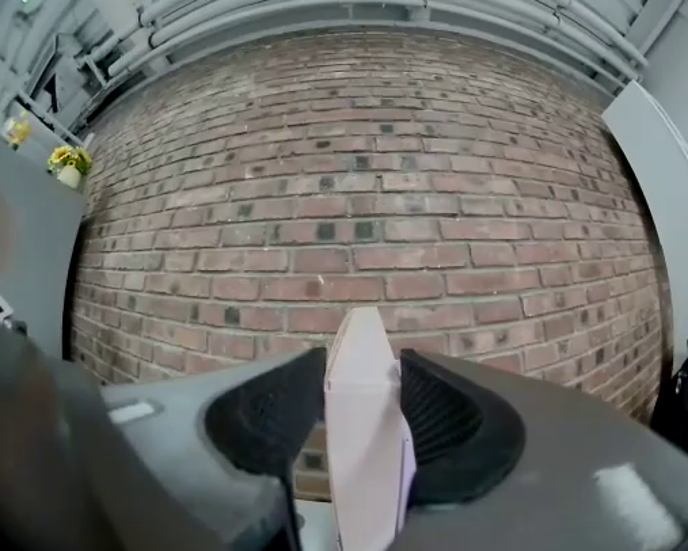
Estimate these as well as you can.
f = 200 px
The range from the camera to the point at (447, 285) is 15 in.
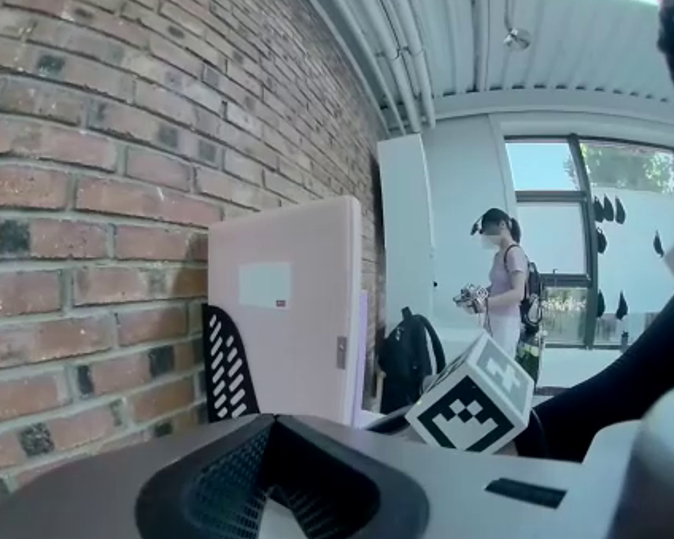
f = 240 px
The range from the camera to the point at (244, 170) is 18 in.
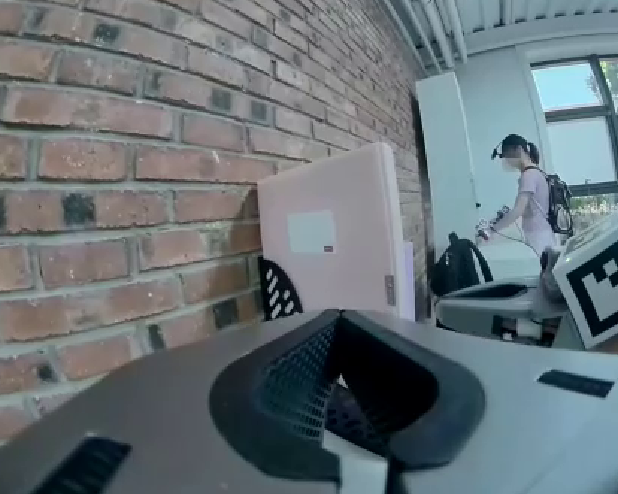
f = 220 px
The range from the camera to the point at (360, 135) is 26 in.
